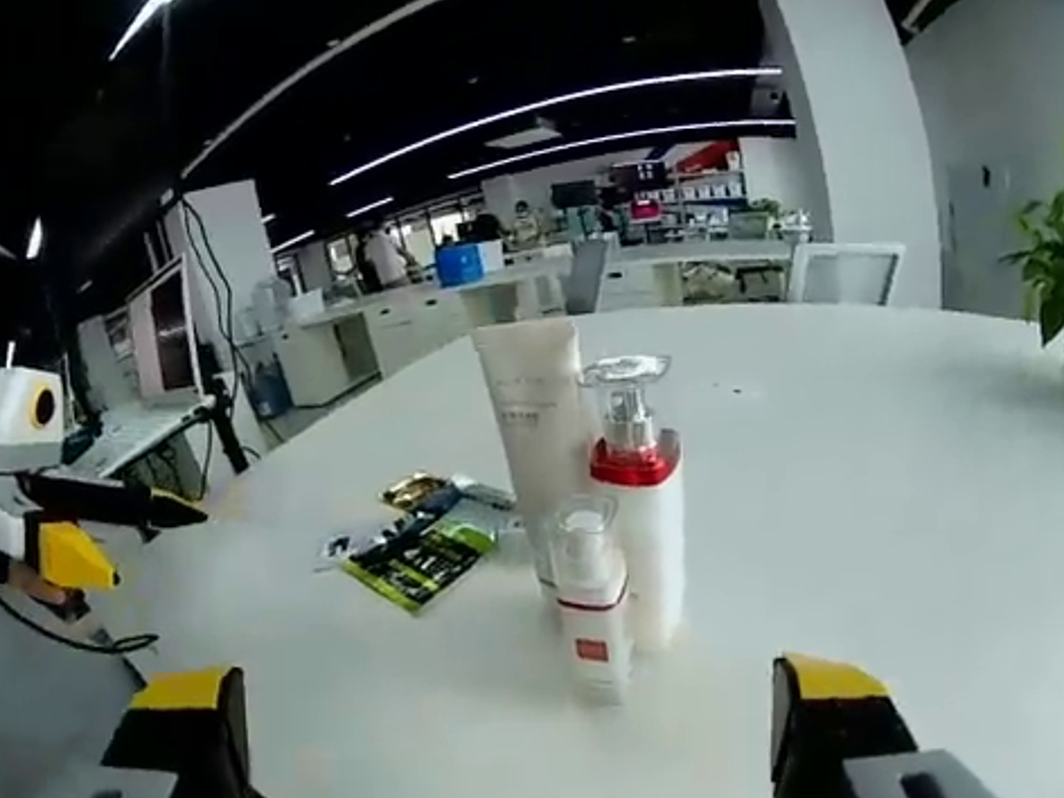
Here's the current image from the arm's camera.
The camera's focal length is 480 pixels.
A gripper closing on the small bottle at (589, 566) needs an opening of about 3.0 cm.
Measured in 3D, the distance from the small bottle at (589, 566) to the white tube at (528, 359) is 10.1 cm.
The distance between the lens and the red-collared pump bottle at (634, 454) is 20.3 cm.
